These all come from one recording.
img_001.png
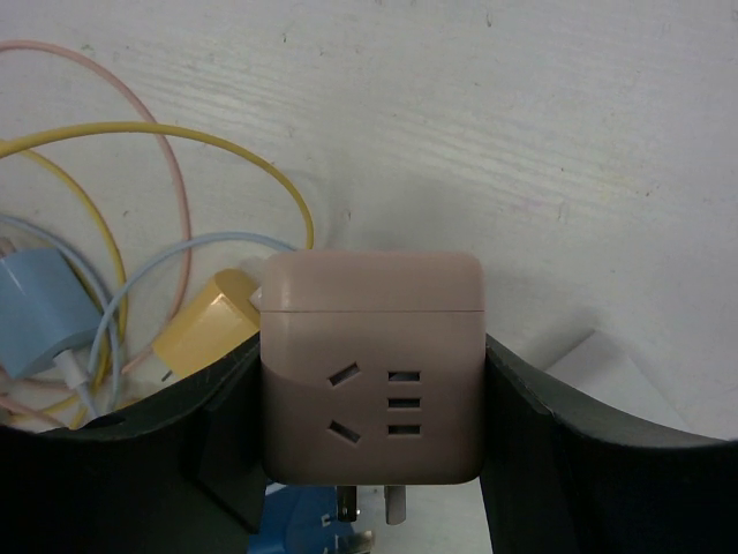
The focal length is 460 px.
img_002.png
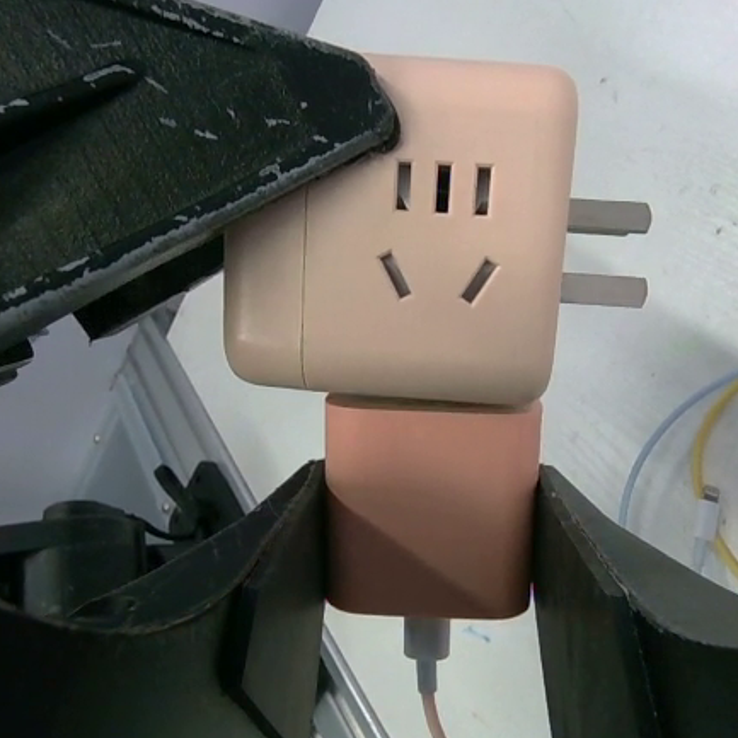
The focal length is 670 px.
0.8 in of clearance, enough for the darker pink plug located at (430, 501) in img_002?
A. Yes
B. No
B
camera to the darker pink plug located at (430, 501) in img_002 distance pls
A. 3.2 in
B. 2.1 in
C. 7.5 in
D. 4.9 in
D
